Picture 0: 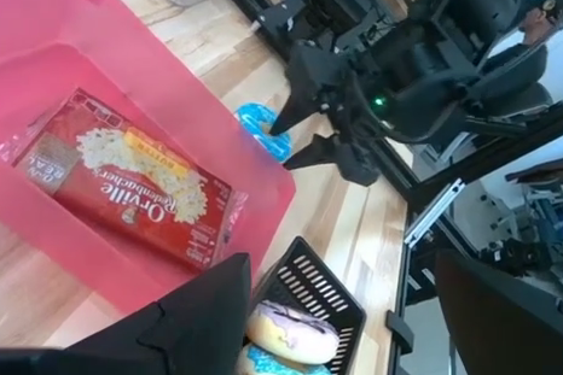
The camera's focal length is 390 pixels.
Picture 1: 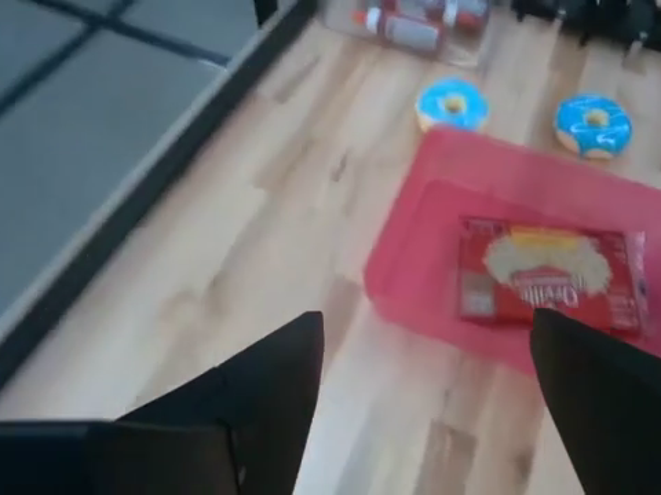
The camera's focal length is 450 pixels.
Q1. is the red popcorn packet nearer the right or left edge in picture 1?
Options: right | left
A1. right

